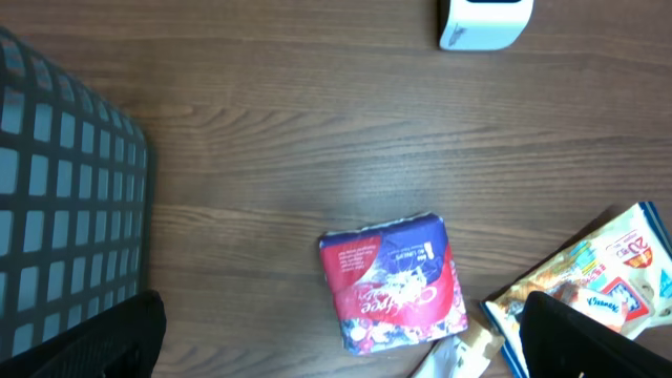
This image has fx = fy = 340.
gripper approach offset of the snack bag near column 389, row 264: 209 millimetres.
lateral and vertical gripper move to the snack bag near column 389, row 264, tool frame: 53 millimetres right, 149 millimetres down.
